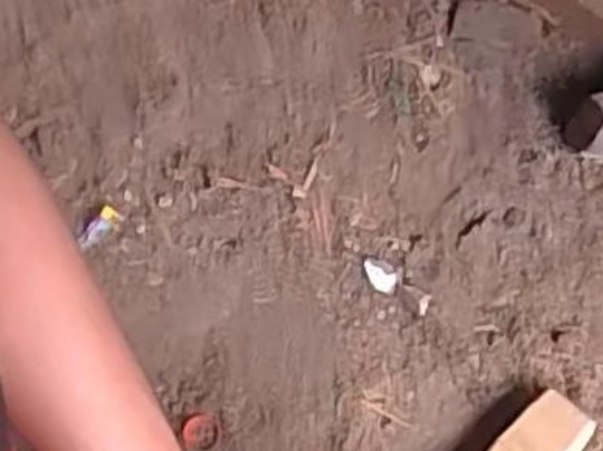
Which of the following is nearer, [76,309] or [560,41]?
[76,309]

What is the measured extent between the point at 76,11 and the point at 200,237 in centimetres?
25.1

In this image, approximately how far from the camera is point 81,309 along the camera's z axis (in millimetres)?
421

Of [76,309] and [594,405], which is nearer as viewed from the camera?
[76,309]

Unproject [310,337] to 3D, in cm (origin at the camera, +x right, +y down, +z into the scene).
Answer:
(0.7, 8.4, 73.6)

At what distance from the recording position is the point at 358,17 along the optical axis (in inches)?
34.10

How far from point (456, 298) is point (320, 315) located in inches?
4.13

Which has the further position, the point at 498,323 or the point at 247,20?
the point at 247,20

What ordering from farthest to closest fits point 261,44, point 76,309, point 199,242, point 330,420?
point 261,44 > point 199,242 > point 330,420 > point 76,309

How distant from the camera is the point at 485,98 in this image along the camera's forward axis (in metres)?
0.830

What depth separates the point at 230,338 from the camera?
0.743m

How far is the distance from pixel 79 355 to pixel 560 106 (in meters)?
0.529

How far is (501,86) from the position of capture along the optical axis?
0.838 metres

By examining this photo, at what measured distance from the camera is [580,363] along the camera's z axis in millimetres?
716

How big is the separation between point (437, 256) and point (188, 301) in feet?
0.643

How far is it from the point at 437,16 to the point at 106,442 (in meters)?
0.551

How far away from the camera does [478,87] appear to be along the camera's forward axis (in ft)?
2.744

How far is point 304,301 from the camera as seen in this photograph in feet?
2.466

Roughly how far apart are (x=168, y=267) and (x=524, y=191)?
0.953ft

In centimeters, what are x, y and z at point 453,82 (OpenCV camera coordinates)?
(12.9, -12.1, 83.8)

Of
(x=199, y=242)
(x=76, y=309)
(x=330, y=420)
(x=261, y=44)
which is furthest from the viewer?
(x=261, y=44)

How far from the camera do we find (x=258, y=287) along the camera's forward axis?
2.490ft

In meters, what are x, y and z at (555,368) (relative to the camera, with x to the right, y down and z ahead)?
(0.186, 0.105, 0.715)
